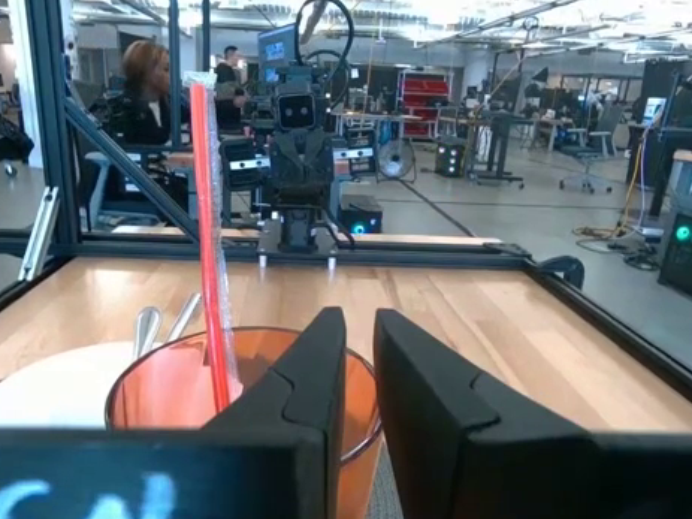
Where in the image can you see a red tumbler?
(160,395)

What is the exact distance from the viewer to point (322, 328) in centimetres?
9.2

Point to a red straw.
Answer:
(208, 244)

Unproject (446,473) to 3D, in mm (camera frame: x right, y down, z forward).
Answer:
(13, 29, 66)

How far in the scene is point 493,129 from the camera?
4.868 meters

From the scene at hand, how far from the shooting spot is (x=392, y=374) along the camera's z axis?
8.9 cm

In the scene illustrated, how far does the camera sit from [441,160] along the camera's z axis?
4.886m

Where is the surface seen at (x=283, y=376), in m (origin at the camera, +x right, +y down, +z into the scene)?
(-0.009, 0.017, 0.071)

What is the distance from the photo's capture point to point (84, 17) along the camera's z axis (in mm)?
3799

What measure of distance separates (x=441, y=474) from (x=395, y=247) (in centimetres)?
81.4

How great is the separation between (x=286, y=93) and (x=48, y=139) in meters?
0.401

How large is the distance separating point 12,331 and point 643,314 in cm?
320.5

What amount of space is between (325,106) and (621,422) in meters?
0.447

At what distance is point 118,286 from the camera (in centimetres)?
65.2

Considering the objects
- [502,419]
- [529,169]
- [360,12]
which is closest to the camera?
[502,419]

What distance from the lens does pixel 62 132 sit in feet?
2.309

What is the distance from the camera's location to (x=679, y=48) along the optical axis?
4783mm

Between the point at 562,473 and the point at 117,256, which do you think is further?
the point at 117,256

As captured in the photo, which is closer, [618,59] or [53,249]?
[53,249]

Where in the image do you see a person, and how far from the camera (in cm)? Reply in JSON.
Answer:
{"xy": [141, 91], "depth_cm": 227.9}
